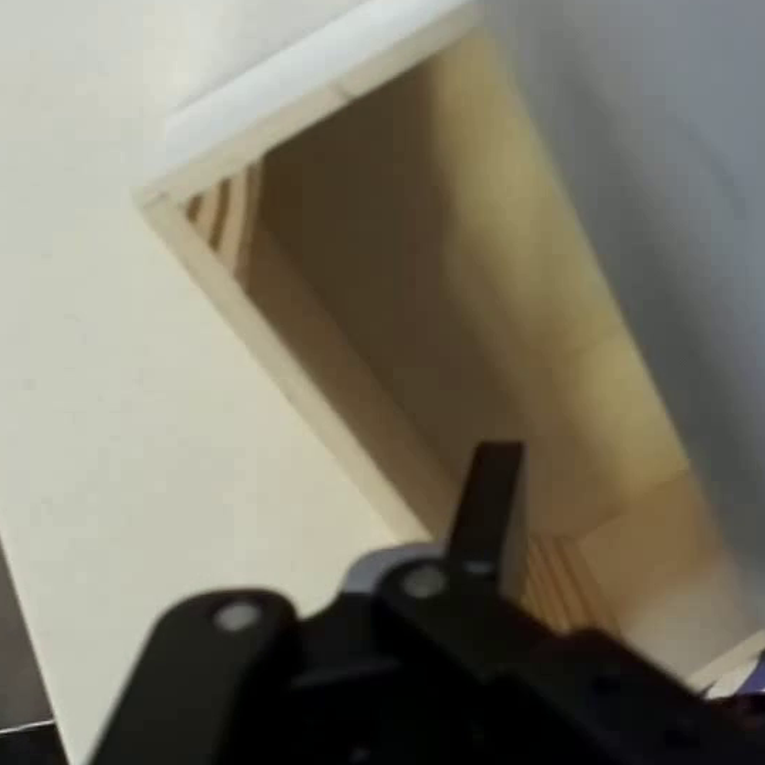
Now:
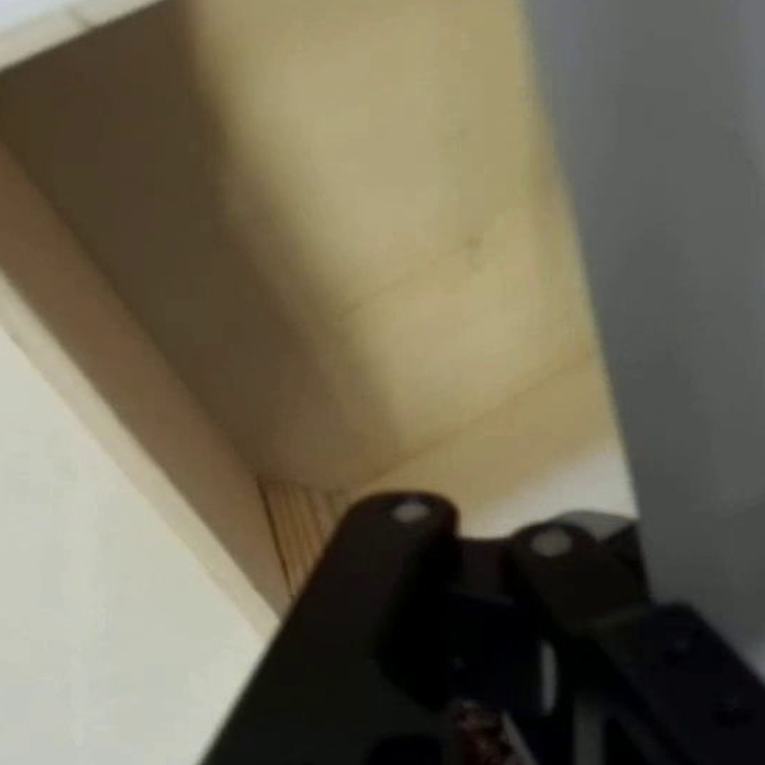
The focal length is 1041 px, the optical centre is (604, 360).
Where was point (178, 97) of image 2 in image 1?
[412, 162]
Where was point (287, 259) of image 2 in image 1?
[500, 319]
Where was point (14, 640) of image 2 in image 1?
hidden
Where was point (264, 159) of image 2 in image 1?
[486, 222]
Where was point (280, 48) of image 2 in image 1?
[509, 116]
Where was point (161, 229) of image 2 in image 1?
[387, 288]
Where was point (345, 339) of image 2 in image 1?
[549, 400]
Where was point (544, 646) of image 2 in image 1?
on the gripper
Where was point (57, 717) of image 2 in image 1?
hidden
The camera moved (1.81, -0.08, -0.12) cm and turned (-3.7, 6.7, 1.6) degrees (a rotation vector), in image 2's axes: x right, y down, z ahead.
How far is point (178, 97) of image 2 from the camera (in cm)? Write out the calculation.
Same point in image 1: (412, 162)
Lens distortion: small
With the camera's turn undone = (412, 162) rotated by (3.7, -6.7, -1.6) degrees = (272, 92)
Parallax in x = 272 − 178 = 94 px
Pixels from centre = 272 − 604 = -332 px
Depth = (focal length × move right − pixels from centre × move ahead) / parallax = (1041 × 1.81 − (-332) × (-0.12)) / 94 = (1884.21 − 39.84) / 94 = 1844.37 / 94 = 19.6 cm
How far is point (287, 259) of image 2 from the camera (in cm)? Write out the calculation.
Same point in image 1: (500, 319)
Lens distortion: small
With the camera's turn undone = (500, 319) rotated by (3.7, -6.7, -1.6) degrees = (372, 255)
Parallax in x = 372 − 287 = 85 px
Pixels from centre = 372 − 604 = -232 px
Depth = (focal length × move right − pixels from centre × move ahead) / parallax = (1041 × 1.81 − (-232) × (-0.12)) / 85 = (1884.21 − 27.84) / 85 = 1856.37 / 85 = 21.8 cm
